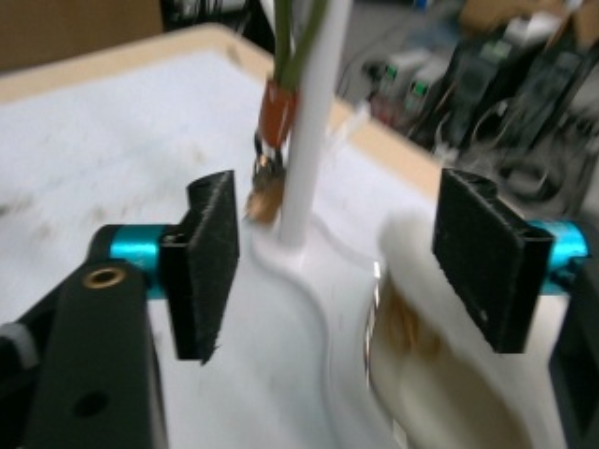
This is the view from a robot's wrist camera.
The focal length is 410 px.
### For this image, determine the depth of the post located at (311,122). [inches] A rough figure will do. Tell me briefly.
The depth is 9 inches.

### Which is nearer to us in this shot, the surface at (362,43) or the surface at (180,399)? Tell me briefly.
That's the surface at (180,399).

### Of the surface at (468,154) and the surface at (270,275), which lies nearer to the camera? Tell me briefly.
The surface at (270,275) is nearer.

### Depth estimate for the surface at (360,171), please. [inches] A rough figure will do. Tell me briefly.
Looks like 15 inches.

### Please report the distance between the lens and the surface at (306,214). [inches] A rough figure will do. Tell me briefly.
Roughly 11 inches.

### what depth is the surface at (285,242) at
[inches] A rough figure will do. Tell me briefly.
The surface at (285,242) sits about 11 inches away.

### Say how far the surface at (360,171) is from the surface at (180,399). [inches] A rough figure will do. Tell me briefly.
It's about 10 inches.

